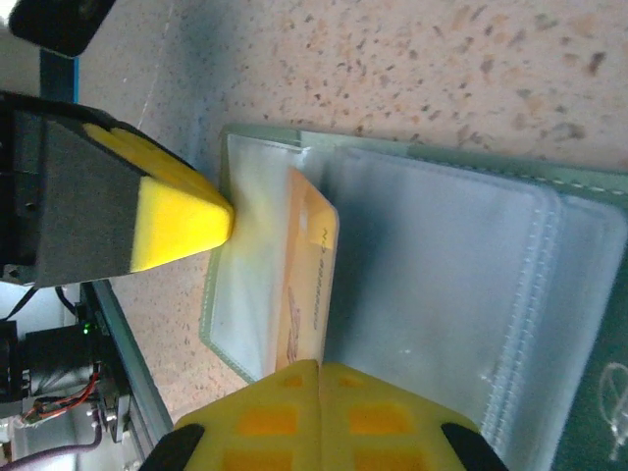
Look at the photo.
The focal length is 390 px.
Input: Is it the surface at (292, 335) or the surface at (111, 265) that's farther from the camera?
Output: the surface at (111, 265)
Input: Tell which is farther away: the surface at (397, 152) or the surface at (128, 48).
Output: the surface at (128, 48)
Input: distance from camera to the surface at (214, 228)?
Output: 5.9 in
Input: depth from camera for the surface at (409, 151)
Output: 3.8 in
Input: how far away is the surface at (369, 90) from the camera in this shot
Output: 4.2 in
